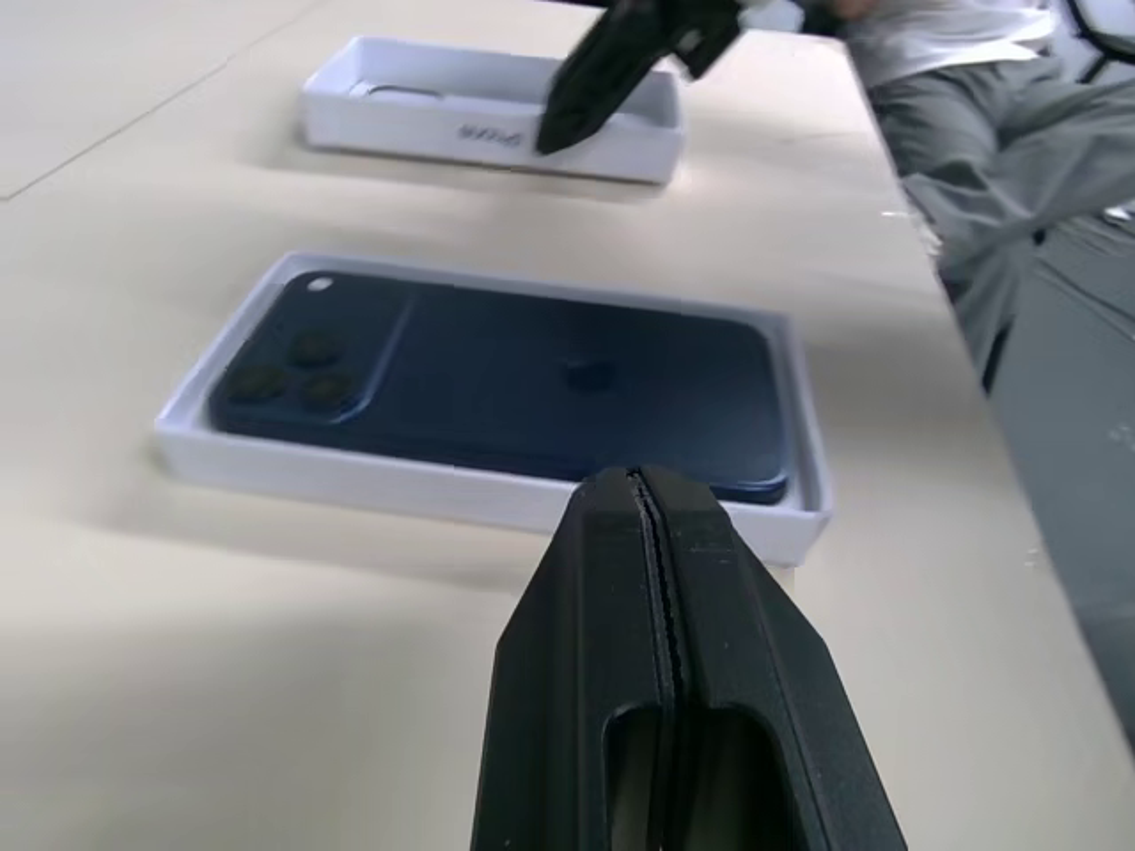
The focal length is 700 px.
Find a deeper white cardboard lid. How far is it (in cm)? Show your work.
Location: (408, 119)
Edges: (304, 88), (683, 130)
Apparent span = √((683 - 304)² + (130 - 88)²) = 381 px
Actual span ≈ 17.7 cm
Distance = focal length · actual span / apparent span = 700 · 17.7 / 381 = 32.5 cm
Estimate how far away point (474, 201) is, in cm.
30.7
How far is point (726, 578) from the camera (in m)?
0.068
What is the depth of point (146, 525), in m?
0.172
